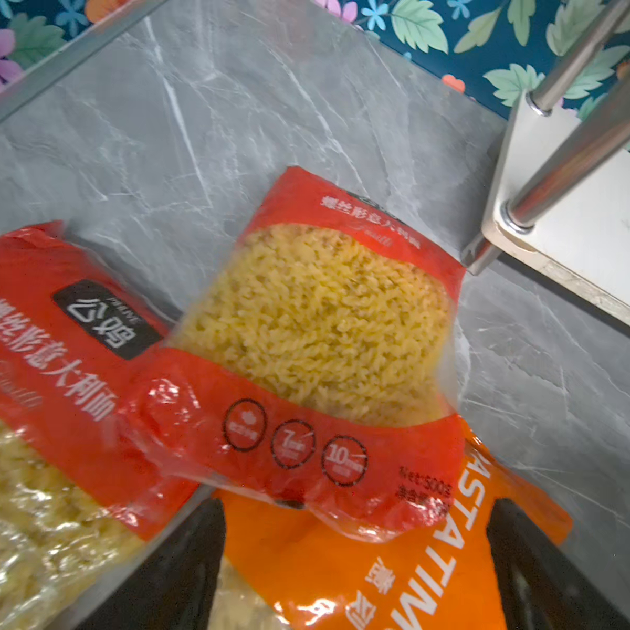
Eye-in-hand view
To bring the orange macaroni bag @ x=418, y=583 to the fusilli bag @ x=288, y=403, is the motion to the right or to the left in the image?
Answer: Left.
i'm wondering: would 3 centimetres forward take the fingertips past the fusilli bag @ x=288, y=403?
Answer: No.
Which way in the image, up or down, should the robot move the fusilli bag @ x=288, y=403 to put it at the orange macaroni bag @ x=418, y=583?
Answer: Down.
